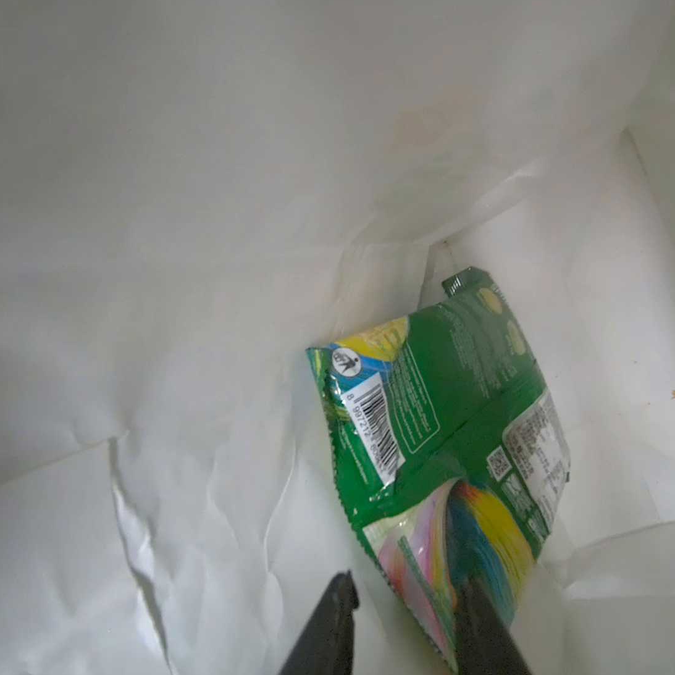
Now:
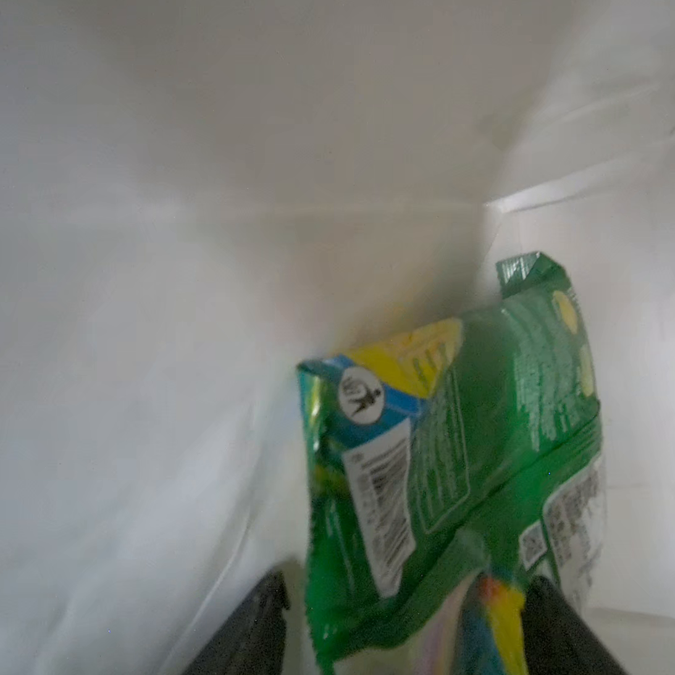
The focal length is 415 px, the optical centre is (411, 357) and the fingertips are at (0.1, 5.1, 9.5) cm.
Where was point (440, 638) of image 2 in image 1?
[433, 517]
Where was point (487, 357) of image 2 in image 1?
[431, 336]
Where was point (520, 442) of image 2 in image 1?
[472, 392]
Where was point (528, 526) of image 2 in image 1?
[492, 450]
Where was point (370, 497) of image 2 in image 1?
[363, 420]
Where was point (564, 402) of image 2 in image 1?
[502, 360]
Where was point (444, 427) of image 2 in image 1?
[410, 383]
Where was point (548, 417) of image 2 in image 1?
[491, 372]
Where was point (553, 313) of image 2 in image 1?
[479, 302]
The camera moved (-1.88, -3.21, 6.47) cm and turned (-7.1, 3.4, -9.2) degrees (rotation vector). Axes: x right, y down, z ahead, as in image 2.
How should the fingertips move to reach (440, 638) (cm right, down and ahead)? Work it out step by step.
In image 1: (433, 517)
Lens distortion: small
With the camera's turn undone = (433, 517) rotated by (7.1, -3.4, 9.2) degrees = (387, 460)
Disparity in y = 460 - 638 = -178 px
Pixels from centre = 460 - 357 = 103 px
Depth = (focal length · move down - pixels from centre · move ahead) / disparity = (415 · (-3.21) - 103 · 6.47) / (-178) = (-1332.15 - 666.41) / (-178) = -1998.56 / (-178) = 11.2 cm
Right of the camera ≈ 0.8 cm
Down from the camera ≈ 7.1 cm
From the fingertips = (right, down, depth) - fingertips = (0.8, 7.1, 11.2) - (0.1, 5.1, 9.5) = (0.7, 2.0, 1.7) cm
Is that point where the fingertips would close? no
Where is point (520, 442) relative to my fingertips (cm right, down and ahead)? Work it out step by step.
In image 1: (472, 392)
Lens distortion: small
With the camera's turn undone = (472, 392) rotated by (7.1, -3.4, 9.2) degrees = (445, 348)
Disparity in y = 348 - 442 = -94 px
Pixels from centre = 348 - 357 = -9 px
Depth = (focal length · move down - pixels from centre · move ahead) / disparity = (415 · (-3.21) - (-9) · 6.47) / (-94) = (-1332.15 - (-58.23)) / (-94) = -1273.92 / (-94) = 13.6 cm
Right of the camera ≈ 3.5 cm
Down from the camera ≈ 2.6 cm
From the fingertips = (right, down, depth) - fingertips = (3.5, 2.6, 13.6) - (0.1, 5.1, 9.5) = (3.4, -2.5, 4.1) cm
Is that point where the fingertips would close? no
